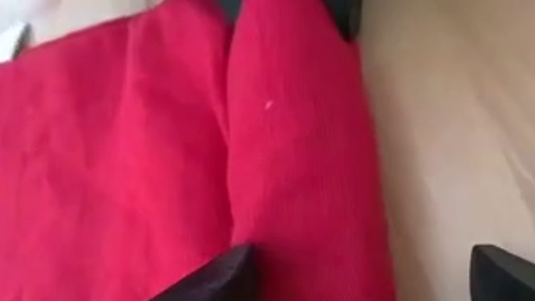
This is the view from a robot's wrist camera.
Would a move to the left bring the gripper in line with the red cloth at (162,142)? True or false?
True.

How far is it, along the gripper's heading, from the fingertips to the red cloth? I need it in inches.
Roughly 2.6 inches.

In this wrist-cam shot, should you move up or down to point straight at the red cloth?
Up.

